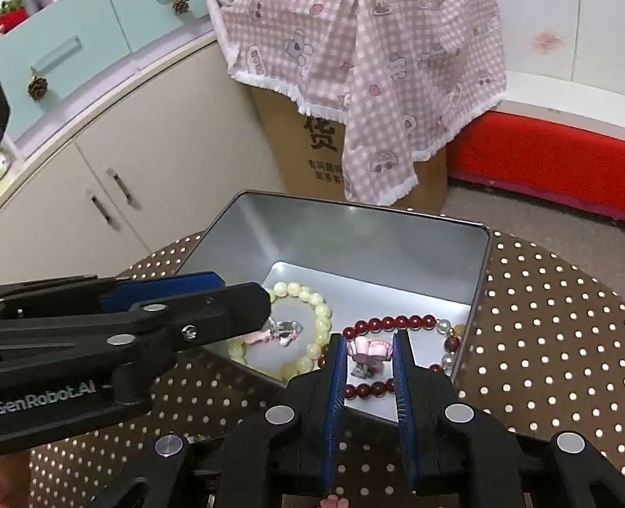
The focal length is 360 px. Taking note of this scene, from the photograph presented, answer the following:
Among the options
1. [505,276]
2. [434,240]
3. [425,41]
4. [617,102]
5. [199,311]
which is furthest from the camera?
[617,102]

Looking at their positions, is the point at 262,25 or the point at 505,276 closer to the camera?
the point at 505,276

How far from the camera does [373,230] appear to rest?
0.180m

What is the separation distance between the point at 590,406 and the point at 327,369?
0.144 metres

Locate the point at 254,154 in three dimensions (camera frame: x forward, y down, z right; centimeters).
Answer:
(107.0, -30.3, -18.3)

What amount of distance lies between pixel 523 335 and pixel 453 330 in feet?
0.133

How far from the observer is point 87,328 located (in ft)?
0.259

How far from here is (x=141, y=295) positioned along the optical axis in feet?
0.467

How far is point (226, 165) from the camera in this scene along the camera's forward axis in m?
1.006

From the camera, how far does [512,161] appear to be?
102.2 centimetres

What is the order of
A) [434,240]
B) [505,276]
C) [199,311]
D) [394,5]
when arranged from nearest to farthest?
[199,311] → [434,240] → [505,276] → [394,5]

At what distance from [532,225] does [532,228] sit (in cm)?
1.5

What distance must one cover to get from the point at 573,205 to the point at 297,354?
120.2 cm

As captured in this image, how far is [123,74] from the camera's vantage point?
75.4cm

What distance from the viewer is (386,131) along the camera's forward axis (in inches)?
27.50

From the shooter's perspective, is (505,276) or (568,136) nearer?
(505,276)

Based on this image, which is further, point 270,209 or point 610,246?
point 610,246

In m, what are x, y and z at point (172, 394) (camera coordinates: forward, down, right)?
(0.209, 0.089, -0.093)

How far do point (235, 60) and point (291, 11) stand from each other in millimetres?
227

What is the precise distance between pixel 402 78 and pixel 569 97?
67.8 cm

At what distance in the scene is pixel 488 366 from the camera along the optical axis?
166 mm

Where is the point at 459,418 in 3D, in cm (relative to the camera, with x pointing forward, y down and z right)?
(7.1, 3.8, 3.3)

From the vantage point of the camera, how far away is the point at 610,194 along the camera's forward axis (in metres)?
0.854
